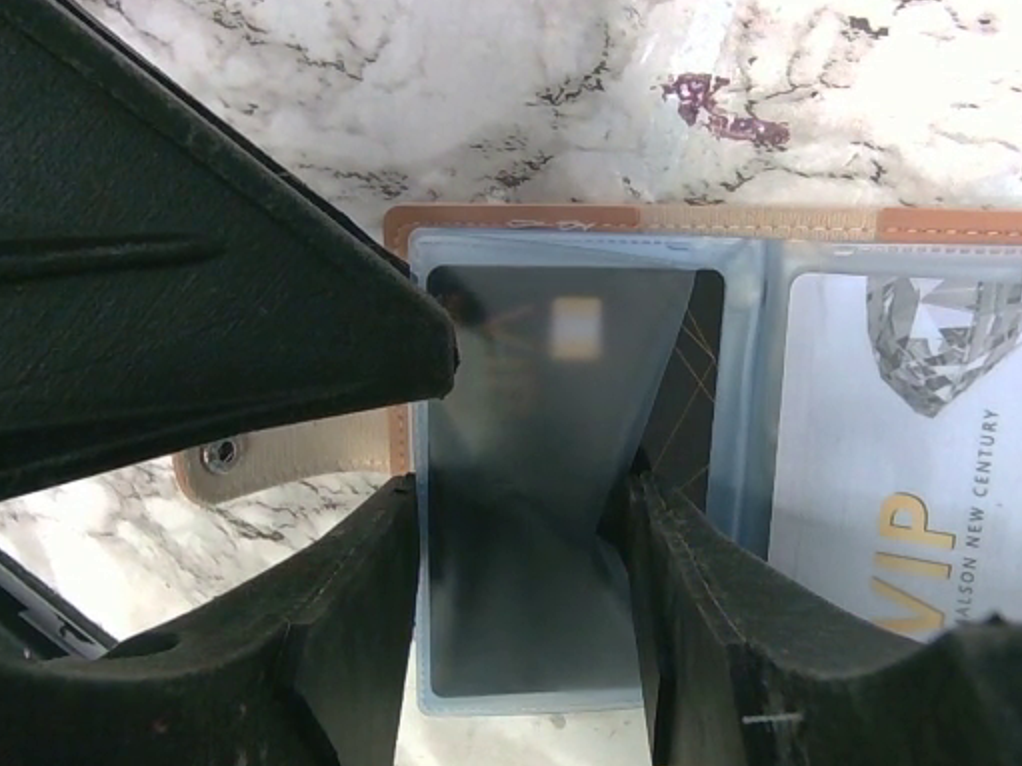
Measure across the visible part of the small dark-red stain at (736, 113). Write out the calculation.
Physical size ≈ 2.5 cm
Edge pixels: (666, 83), (789, 137)
Size in pixels = √((789 - 666)² + (137 - 83)²) = 134 px
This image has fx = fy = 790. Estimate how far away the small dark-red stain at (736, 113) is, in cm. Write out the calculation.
Depth = focal length × physical size / size in pixels = 790 × 2.5 / 134 = 14.7 cm
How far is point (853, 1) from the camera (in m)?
0.132
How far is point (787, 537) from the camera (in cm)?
14.1
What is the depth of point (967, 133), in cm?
12.9
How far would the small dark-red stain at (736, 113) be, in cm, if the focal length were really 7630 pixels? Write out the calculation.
Depth = focal length × physical size / size in pixels = 7630 × 2.5 / 134 = 142.4 cm
